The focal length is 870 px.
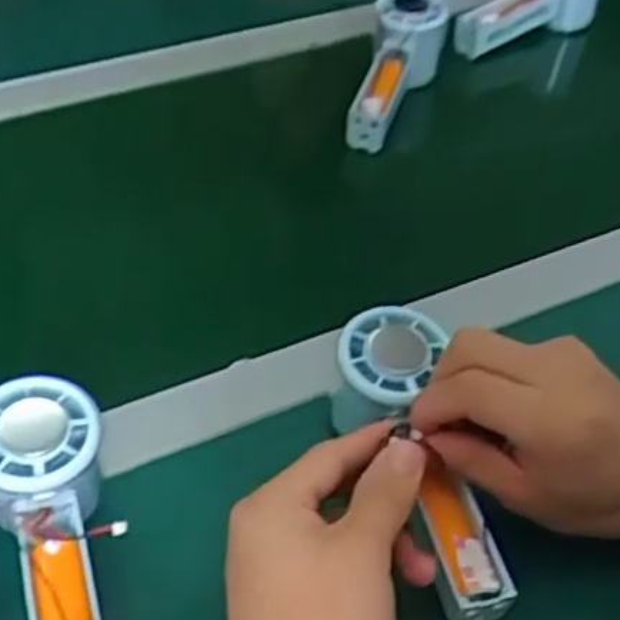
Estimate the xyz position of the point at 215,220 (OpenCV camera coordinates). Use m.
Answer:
(-0.108, -0.101, 0.991)

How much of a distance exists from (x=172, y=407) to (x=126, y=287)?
2.004ft

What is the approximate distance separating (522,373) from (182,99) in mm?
482

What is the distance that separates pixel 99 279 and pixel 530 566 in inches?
29.28

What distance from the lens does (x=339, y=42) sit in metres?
0.781

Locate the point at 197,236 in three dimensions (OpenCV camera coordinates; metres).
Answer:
(-0.130, -0.085, 1.015)

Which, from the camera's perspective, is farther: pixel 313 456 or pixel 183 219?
pixel 183 219

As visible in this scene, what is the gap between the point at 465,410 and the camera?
36.9 cm

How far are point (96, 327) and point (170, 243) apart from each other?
0.176 meters

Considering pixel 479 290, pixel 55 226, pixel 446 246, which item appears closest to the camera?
pixel 479 290

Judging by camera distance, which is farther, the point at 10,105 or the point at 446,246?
the point at 446,246

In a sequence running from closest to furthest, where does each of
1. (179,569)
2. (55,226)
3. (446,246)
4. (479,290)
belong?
(179,569) < (479,290) < (55,226) < (446,246)

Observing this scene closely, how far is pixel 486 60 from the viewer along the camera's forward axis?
776 mm

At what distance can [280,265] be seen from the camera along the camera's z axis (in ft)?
3.674

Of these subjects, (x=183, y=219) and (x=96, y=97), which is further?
(x=183, y=219)

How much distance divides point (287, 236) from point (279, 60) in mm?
335

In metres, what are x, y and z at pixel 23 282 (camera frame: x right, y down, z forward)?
(-0.330, -0.032, 1.000)

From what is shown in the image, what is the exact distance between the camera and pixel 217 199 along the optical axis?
95.6cm

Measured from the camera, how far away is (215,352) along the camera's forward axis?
1.213 meters

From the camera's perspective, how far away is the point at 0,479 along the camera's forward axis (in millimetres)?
360

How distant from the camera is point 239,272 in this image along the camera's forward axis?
110.2 centimetres

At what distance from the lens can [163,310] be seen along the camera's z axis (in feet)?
3.652

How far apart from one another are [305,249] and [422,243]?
17.5 cm
